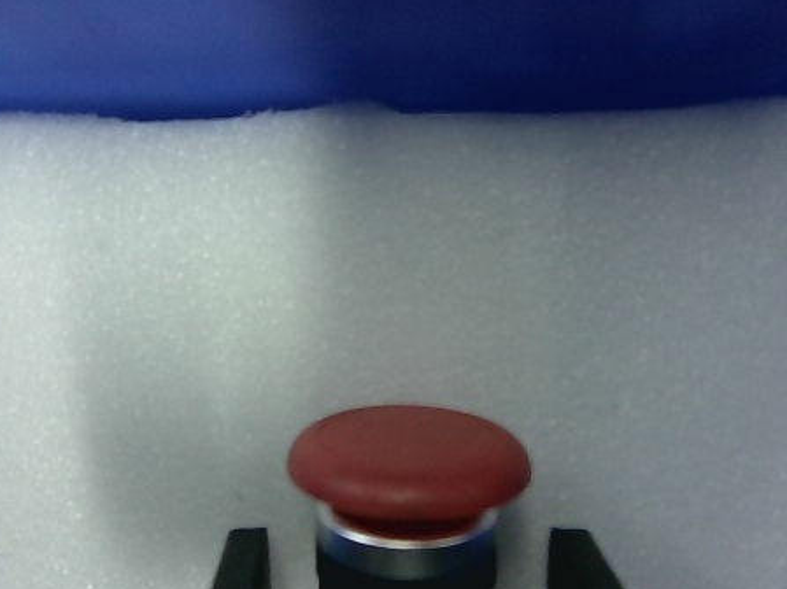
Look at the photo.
### Report the longest visible dimension of the red-capped button seen at (407, 472). (in m) Roughly is fine.
approx. 0.04m

